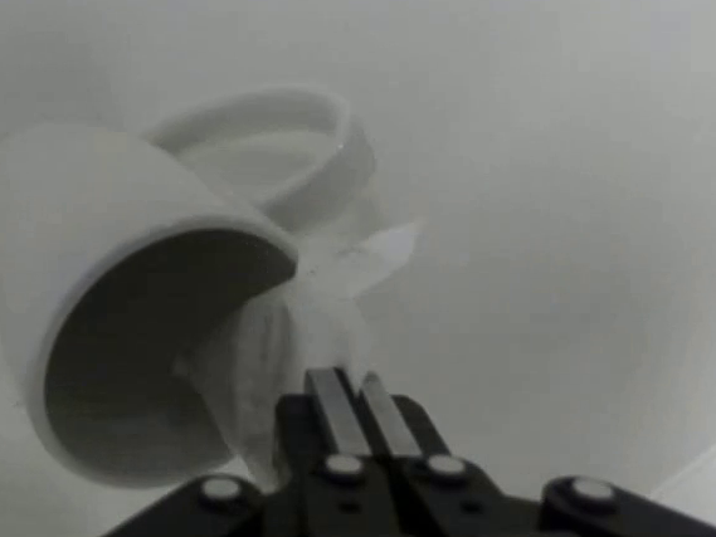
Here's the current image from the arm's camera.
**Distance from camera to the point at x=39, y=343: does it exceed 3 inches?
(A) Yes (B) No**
(A)

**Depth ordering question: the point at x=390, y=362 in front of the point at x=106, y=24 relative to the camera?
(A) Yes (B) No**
(B)

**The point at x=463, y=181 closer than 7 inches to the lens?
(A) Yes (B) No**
(B)

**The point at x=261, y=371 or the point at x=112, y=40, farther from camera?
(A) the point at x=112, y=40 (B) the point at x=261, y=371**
(A)

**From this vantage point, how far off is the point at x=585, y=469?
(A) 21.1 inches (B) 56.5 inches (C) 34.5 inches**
(A)

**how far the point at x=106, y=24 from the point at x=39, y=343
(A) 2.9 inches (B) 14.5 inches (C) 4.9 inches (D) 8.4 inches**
(C)

